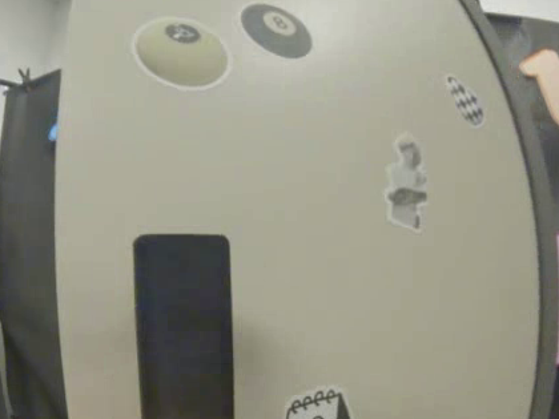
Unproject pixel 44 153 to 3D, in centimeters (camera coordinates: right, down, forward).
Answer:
(-66.4, -22.3, 114.6)

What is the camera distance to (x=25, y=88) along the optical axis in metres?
1.227

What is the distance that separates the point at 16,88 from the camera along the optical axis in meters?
1.237

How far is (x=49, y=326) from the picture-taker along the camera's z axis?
1.000 metres

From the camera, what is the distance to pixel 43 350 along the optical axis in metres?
0.983

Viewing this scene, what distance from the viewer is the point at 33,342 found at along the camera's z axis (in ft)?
3.262

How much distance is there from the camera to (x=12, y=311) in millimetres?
1029

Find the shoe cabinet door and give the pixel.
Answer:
(300, 260)

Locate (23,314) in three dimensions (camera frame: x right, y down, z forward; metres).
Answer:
(-0.704, 0.306, 1.021)

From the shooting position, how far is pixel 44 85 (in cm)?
121.4

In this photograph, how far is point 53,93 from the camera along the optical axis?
1199 millimetres
